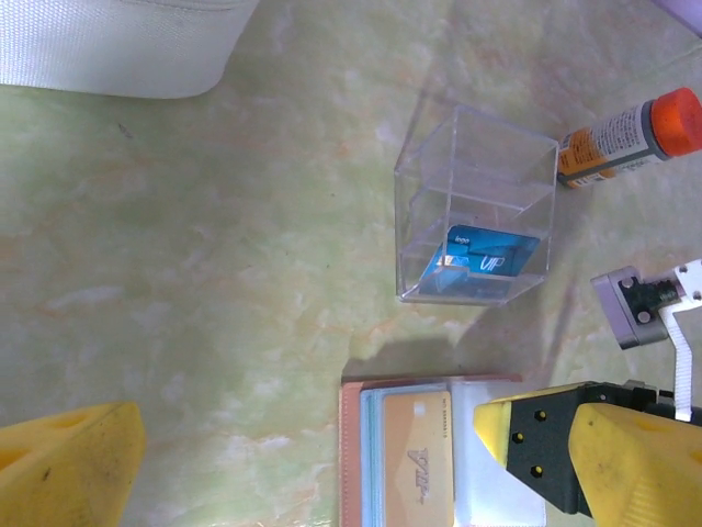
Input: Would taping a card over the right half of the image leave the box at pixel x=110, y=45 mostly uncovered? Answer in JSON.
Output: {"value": "yes"}
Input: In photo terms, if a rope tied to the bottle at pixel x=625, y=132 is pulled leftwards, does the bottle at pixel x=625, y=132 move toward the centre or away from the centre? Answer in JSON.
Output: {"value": "toward the centre"}
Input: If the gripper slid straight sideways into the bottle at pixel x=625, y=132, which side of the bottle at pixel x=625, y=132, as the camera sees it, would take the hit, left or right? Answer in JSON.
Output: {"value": "left"}
